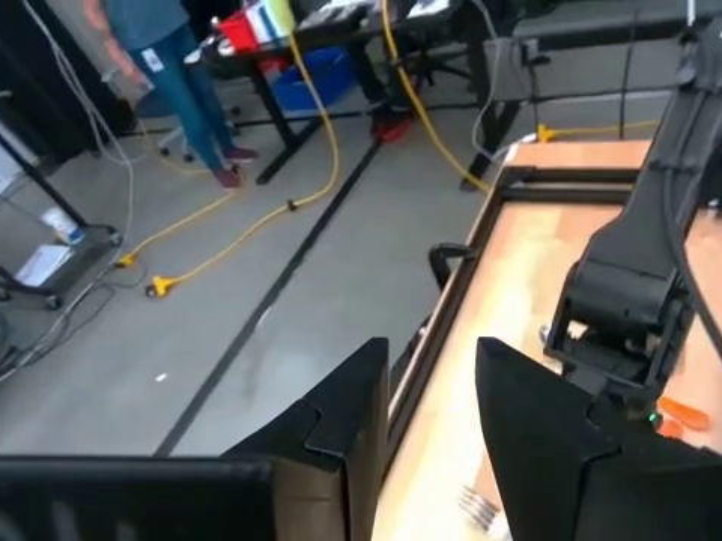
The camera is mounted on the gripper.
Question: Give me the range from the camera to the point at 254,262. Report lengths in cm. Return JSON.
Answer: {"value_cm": 254}

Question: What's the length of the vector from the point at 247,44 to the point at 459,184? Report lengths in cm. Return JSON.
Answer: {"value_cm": 124}

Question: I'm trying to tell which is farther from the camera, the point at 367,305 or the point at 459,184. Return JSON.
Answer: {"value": "point at 459,184"}

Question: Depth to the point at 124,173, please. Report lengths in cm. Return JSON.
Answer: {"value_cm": 404}

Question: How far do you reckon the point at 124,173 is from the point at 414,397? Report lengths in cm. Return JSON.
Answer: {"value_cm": 405}

